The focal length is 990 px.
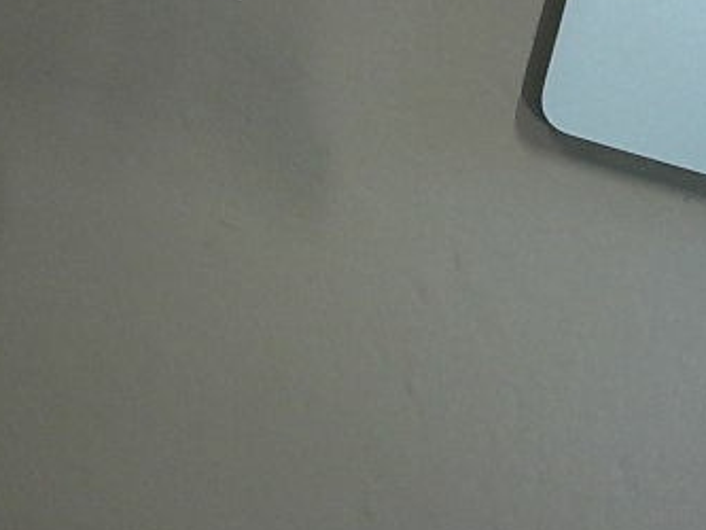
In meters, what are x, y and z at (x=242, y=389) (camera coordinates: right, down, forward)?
(-0.031, 0.036, 0.297)

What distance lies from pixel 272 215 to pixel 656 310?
0.401 ft

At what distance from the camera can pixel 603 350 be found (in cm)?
30.4

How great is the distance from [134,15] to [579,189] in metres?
0.140

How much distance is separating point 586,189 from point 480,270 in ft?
0.136

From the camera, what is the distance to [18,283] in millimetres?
290

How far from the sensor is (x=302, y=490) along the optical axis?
0.301m

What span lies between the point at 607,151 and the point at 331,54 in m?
0.089

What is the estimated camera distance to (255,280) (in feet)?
0.965

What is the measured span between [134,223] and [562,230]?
126 mm

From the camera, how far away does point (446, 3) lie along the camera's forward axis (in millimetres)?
289

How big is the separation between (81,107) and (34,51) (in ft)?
0.064

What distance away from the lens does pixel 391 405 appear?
30.1cm

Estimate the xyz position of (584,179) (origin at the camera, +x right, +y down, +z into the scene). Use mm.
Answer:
(71, -26, 298)

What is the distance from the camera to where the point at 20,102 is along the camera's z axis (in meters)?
0.285

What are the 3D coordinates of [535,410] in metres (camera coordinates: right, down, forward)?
(0.056, 0.045, 0.304)

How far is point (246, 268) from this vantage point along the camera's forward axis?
0.294 meters

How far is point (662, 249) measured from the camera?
302mm
